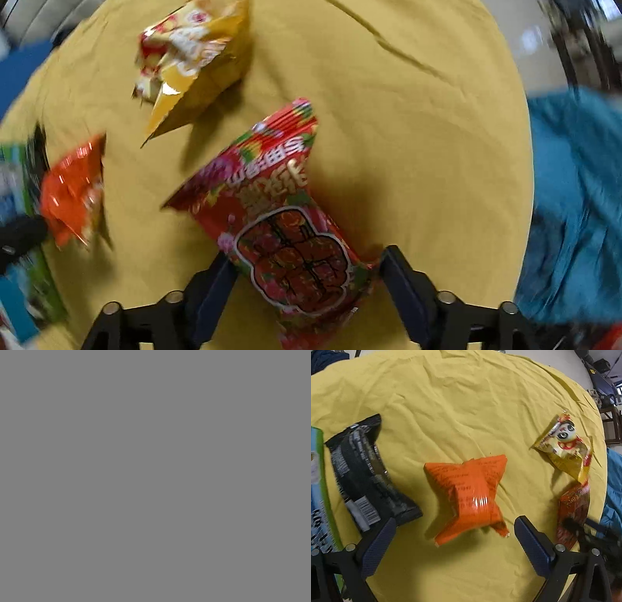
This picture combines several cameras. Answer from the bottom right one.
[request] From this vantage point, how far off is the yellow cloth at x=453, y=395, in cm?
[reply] 16cm.
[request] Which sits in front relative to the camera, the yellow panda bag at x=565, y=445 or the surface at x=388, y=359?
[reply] The surface at x=388, y=359.
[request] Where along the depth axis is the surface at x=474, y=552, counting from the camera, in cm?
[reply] 19cm.
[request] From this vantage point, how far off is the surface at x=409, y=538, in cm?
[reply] 16cm.
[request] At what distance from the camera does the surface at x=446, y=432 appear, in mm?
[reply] 163mm.
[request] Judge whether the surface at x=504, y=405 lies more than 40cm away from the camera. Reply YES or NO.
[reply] NO.
